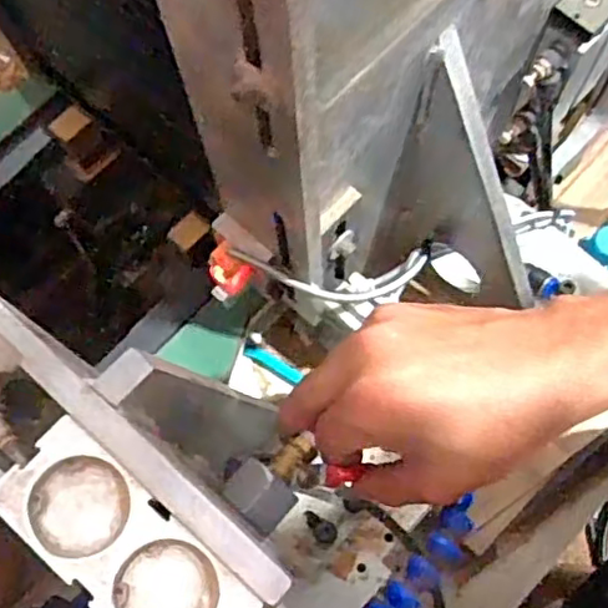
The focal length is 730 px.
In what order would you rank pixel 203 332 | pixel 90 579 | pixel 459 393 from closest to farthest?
pixel 90 579 < pixel 459 393 < pixel 203 332

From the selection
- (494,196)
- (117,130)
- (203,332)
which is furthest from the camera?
(117,130)

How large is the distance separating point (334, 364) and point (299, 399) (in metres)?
0.03

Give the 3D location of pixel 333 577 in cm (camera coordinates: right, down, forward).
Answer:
(2.1, 20.0, 51.5)

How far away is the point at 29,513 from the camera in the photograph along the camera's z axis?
0.810 ft

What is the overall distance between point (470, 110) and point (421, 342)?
6.07 inches

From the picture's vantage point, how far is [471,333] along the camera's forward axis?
0.981 feet

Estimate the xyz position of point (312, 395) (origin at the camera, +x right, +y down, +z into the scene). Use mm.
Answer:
(4, 41, 324)

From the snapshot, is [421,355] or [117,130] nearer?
[421,355]

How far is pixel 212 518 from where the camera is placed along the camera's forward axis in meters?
0.24

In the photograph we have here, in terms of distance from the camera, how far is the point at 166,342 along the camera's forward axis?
1.683 ft

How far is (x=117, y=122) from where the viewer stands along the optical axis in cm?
55.7

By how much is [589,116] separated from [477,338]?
385 millimetres

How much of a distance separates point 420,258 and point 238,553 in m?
0.29

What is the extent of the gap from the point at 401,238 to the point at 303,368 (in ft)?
0.41

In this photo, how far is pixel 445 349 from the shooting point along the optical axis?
0.29 meters

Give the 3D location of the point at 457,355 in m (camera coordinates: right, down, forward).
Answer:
(0.062, 0.021, 0.291)

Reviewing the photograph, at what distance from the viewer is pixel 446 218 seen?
51.4 centimetres

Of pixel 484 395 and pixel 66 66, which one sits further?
pixel 66 66

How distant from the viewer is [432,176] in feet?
1.63

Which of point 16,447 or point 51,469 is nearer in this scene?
point 51,469

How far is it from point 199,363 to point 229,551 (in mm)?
274

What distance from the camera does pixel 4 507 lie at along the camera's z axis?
0.810 feet
